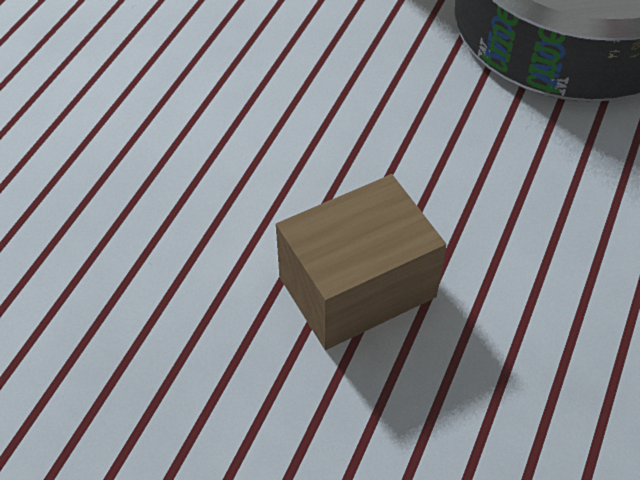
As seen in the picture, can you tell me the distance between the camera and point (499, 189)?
0.28 metres

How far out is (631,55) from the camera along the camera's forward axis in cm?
28.2

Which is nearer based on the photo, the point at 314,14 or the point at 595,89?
the point at 595,89

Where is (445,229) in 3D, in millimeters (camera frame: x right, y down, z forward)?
(38, -3, 271)

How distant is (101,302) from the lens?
0.839 ft

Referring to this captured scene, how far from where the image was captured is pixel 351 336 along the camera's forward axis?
0.25 meters

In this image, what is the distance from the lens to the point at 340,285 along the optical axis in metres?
0.23

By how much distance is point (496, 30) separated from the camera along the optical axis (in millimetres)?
293

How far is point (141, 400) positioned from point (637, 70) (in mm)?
185

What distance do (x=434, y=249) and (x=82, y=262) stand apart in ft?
0.34

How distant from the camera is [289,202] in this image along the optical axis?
27.7cm

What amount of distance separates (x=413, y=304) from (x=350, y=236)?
3.0cm

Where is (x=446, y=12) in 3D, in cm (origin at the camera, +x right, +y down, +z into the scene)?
(4.7, -8.4, 33.0)

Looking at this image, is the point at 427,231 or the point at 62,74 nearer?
the point at 427,231

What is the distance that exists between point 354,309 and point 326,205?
0.03 metres

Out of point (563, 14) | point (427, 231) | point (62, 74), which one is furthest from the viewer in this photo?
point (62, 74)

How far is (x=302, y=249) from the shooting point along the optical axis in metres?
0.23

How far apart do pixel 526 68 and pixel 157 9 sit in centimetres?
13.6

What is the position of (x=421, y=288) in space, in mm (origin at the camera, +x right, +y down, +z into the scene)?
(28, 13, 247)

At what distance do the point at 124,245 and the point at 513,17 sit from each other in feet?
0.46

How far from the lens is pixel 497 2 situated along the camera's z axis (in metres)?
0.29

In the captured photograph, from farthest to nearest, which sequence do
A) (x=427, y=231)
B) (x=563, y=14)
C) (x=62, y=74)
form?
(x=62, y=74)
(x=563, y=14)
(x=427, y=231)

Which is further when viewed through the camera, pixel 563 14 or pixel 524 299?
pixel 563 14
